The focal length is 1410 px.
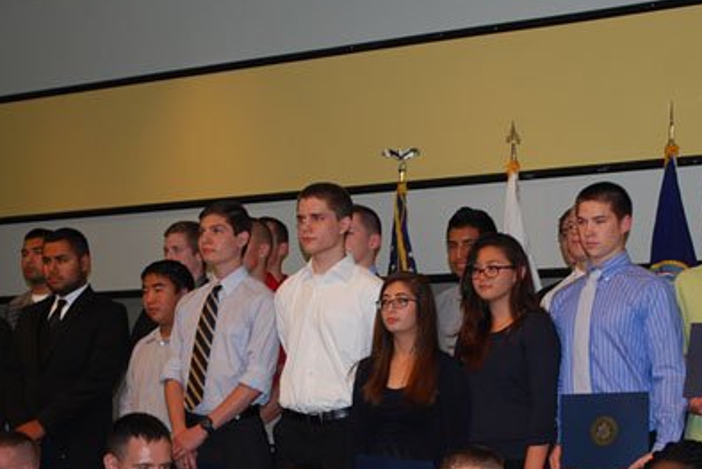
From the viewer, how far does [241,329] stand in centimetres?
546

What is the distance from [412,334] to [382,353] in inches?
4.9

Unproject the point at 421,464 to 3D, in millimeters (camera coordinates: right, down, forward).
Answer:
(227, 741, 4513)

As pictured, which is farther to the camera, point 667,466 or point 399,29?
point 399,29

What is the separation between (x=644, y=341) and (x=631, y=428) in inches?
14.3

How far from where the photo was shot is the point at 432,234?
7.18 metres

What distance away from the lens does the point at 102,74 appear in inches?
335

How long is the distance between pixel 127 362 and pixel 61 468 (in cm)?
54

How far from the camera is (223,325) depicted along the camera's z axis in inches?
216

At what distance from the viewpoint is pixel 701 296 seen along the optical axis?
4761mm

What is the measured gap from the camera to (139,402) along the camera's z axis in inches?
238

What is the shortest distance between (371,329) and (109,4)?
4091mm

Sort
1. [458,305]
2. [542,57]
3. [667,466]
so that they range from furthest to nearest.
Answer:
[542,57]
[458,305]
[667,466]

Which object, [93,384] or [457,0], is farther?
[457,0]

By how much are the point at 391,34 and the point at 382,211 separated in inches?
36.7

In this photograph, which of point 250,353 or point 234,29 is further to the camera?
point 234,29

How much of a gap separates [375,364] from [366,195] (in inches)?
108

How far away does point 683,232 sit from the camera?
19.7ft

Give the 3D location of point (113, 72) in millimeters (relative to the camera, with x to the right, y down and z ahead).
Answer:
(-1413, -962, 8467)

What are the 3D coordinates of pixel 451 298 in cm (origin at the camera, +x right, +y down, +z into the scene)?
(42, 27, 586)

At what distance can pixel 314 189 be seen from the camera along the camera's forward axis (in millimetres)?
5177

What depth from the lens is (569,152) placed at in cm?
677

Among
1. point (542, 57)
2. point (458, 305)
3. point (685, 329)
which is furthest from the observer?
point (542, 57)
